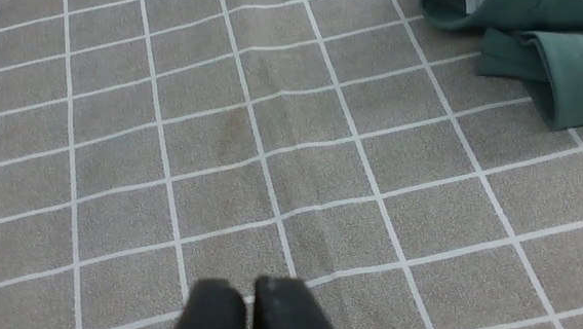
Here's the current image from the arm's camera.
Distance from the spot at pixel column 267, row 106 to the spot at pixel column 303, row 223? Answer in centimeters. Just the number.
8.0
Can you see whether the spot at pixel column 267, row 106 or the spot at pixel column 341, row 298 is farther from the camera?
spot at pixel column 267, row 106
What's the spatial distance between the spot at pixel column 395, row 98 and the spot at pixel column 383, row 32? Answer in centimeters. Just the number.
5.2
